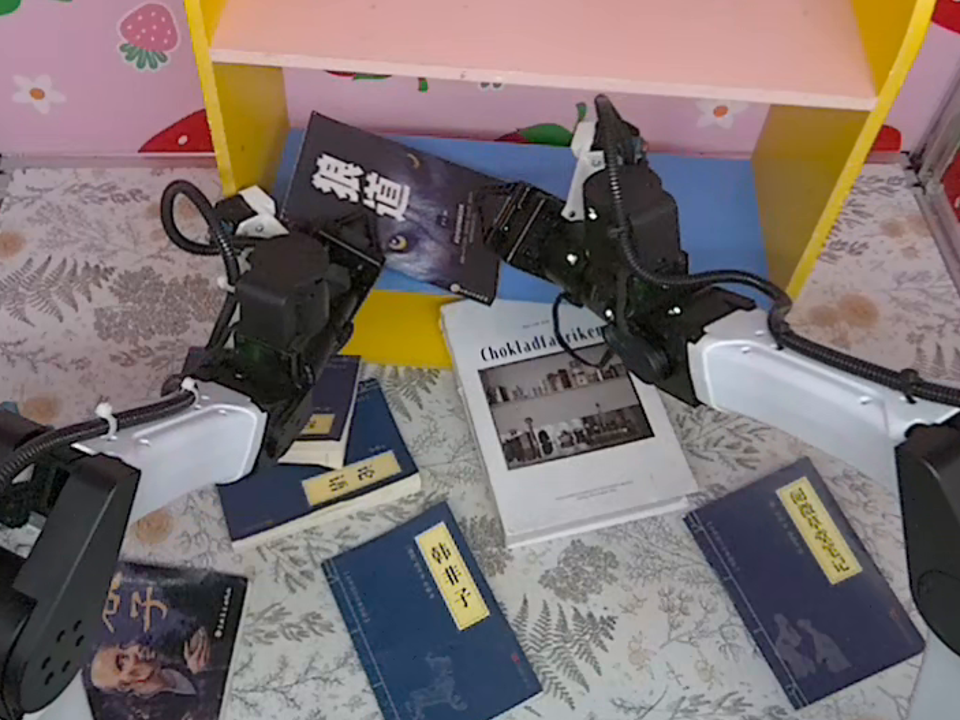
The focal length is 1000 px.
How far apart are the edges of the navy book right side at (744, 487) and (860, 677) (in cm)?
18.1
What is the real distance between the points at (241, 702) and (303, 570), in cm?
12.4
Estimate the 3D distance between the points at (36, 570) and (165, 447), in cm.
11.6
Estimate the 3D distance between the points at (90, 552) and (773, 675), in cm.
62.7
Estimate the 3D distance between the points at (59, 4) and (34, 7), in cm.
3.0
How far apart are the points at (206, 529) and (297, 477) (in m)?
0.096
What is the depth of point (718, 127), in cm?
124.7
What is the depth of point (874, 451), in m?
0.554
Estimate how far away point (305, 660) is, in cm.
86.0
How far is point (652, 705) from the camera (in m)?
0.836
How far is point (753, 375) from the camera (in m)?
0.635
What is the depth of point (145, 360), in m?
1.065
